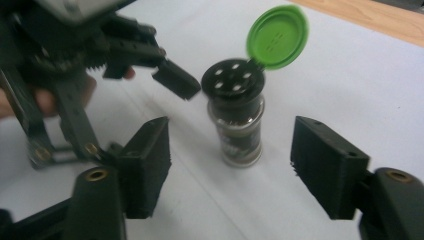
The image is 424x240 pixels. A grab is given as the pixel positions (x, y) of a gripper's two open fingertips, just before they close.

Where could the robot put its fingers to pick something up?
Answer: [[195, 107], [276, 102]]

